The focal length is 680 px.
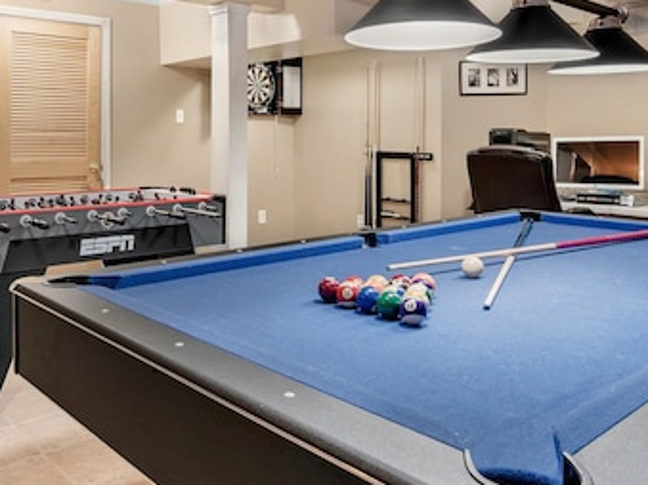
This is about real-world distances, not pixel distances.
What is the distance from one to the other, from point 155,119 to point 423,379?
5393mm

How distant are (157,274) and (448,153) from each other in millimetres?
3618

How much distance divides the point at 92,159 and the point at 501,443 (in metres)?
5.43

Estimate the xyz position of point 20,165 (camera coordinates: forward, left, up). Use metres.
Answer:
(5.38, 2.23, 0.57)

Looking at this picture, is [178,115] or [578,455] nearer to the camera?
[578,455]

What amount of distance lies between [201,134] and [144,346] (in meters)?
5.36

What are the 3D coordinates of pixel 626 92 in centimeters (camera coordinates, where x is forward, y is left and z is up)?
(470, -220, 110)

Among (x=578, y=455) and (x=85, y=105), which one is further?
(x=85, y=105)

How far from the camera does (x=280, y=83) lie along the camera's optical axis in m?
6.26

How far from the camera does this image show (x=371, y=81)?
5.57m

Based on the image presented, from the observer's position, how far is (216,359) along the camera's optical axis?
1.06 meters

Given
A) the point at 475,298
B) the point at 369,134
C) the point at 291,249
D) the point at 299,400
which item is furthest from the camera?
the point at 369,134

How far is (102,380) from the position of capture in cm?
129

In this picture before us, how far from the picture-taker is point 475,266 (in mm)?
1767

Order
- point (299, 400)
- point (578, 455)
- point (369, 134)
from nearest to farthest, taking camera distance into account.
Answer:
point (578, 455) < point (299, 400) < point (369, 134)

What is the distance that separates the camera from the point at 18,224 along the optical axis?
2.92m

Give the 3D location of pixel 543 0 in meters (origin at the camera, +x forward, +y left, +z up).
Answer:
(2.26, -0.76, 0.84)

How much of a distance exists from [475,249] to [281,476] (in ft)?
4.87

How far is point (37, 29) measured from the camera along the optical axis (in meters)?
5.37

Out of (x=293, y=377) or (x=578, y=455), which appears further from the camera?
(x=293, y=377)

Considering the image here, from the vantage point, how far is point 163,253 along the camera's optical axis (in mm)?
3445

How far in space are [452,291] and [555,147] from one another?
3.54m

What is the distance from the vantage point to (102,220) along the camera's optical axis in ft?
10.4
